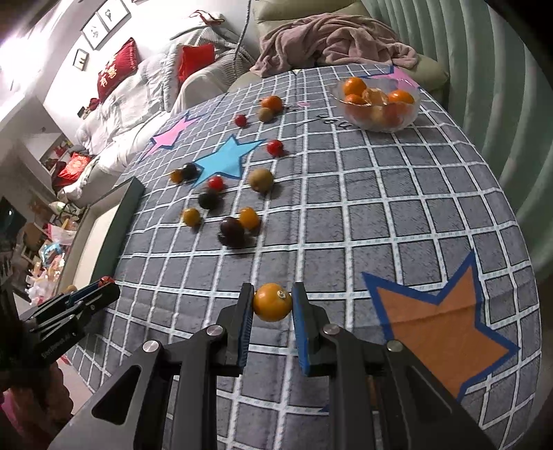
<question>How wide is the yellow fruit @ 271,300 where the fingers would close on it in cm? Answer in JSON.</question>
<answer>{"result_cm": 2.0}</answer>
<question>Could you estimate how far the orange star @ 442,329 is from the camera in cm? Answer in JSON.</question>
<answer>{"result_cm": 10.2}</answer>
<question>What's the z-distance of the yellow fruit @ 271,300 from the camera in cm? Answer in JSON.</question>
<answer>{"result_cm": 10.3}</answer>
